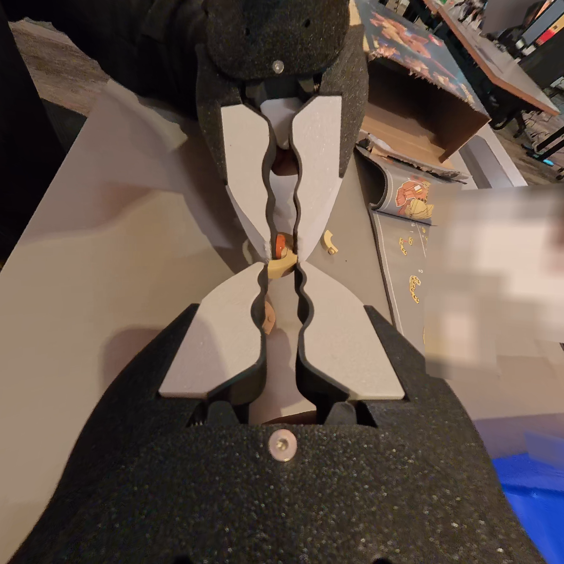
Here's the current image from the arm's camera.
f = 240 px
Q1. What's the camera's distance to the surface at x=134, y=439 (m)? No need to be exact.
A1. 0.05 m

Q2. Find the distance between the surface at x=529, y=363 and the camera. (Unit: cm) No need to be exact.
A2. 27 cm

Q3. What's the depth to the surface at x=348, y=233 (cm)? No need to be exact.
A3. 27 cm

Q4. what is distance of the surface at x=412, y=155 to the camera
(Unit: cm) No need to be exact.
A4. 39 cm

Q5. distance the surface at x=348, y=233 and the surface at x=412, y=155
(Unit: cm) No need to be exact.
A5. 25 cm

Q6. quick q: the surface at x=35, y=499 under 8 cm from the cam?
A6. No

